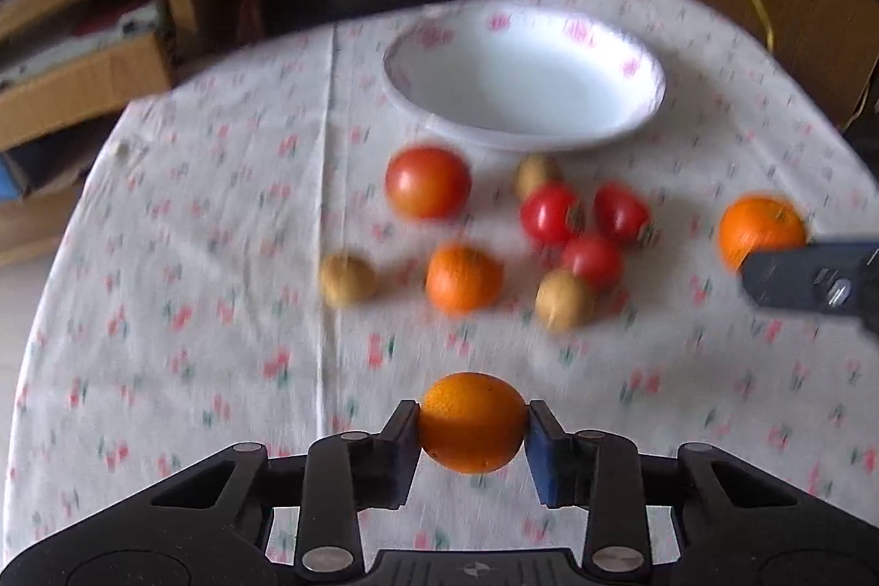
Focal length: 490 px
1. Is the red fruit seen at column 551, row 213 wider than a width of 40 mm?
No
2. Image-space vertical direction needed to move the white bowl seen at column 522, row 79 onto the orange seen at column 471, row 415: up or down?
Down
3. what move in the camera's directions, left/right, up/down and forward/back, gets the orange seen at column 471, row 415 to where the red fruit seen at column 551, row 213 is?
Right by 36 mm, up by 73 mm and forward by 86 mm
